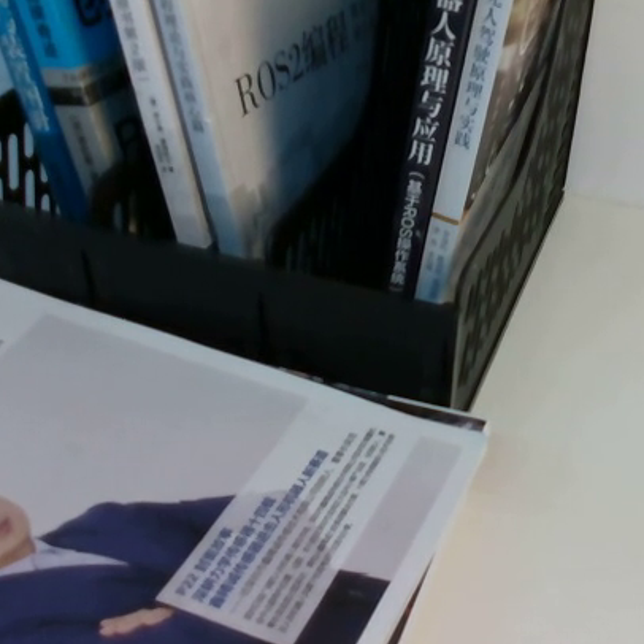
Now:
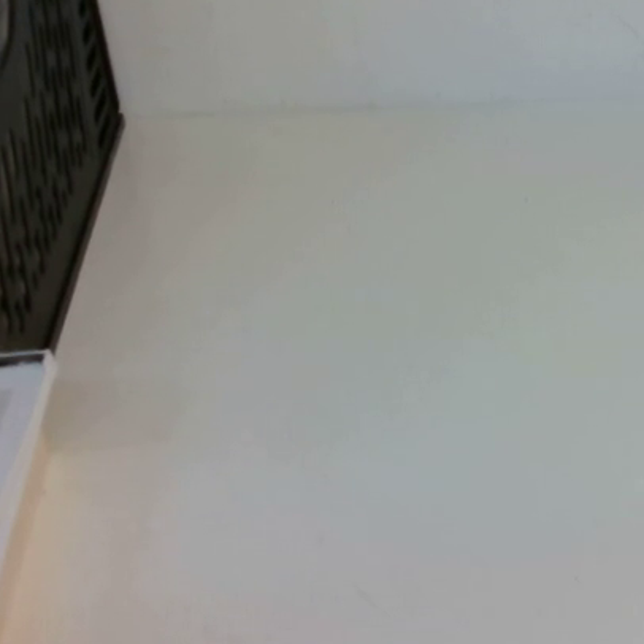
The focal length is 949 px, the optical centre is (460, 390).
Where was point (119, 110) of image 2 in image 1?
[563, 188]
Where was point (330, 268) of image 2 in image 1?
out of view
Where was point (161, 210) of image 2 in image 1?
[577, 291]
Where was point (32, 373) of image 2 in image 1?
[476, 437]
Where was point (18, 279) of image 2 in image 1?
[473, 345]
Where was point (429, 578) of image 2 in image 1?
out of view
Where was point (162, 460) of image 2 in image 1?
[537, 523]
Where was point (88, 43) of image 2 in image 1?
[562, 138]
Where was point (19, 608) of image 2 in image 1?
[417, 607]
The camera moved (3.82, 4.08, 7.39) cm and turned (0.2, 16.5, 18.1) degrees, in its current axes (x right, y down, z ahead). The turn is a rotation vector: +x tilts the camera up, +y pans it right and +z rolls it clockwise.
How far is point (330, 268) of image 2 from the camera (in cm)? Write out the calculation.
Match in image 1: out of view, so can't triangulate
Depth by eye ≈ 43.9 cm
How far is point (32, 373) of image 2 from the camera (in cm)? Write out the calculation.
Match in image 1: (476, 437)
Lens distortion: small
Corrected for the turn = (476, 437) rotated by (-0.2, -16.5, -18.1) degrees = (216, 479)
Disparity in x = 216 - 32 = 184 px
Pixels from centre = 216 - 460 = -244 px
Depth = (focal length × move right - pixels from centre × move ahead) / disparity = (949 × 3.82 - (-244) × 7.39) / 184 = (3625.18 - (-1803.16)) / 184 = 5428.34 / 184 = 29.5 cm
